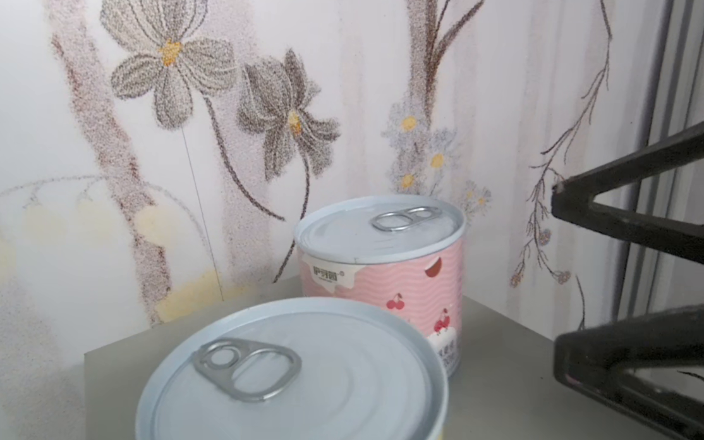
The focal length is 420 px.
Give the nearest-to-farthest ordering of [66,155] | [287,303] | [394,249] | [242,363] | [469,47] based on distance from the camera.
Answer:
[242,363] < [287,303] < [394,249] < [66,155] < [469,47]

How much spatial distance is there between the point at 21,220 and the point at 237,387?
0.28 meters

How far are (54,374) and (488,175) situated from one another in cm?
47.8

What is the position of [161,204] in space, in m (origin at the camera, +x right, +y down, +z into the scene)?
(-0.154, -0.011, 0.327)

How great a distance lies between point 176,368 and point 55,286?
258 millimetres

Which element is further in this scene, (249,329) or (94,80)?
(94,80)

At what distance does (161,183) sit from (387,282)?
23.6cm

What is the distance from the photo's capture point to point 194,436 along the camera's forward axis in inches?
3.33

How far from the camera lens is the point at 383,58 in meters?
0.41

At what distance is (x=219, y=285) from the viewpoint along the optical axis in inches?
14.47

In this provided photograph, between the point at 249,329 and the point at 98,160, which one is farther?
the point at 98,160

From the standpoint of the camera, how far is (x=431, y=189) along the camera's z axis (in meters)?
0.48

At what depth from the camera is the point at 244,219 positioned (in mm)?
370

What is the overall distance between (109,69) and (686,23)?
64.6 centimetres

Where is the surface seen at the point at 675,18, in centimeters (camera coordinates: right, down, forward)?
(37.9, -21.9, 59.8)

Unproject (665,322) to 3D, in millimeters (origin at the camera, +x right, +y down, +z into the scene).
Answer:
(73, 24, 109)

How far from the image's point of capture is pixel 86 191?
0.30 m

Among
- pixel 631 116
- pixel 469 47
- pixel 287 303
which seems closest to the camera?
pixel 287 303

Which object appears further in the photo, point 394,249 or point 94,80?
point 94,80

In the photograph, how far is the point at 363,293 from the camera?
0.550ft

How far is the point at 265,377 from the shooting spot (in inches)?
4.02

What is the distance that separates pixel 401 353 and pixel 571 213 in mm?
132

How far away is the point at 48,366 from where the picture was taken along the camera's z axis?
0.977 ft
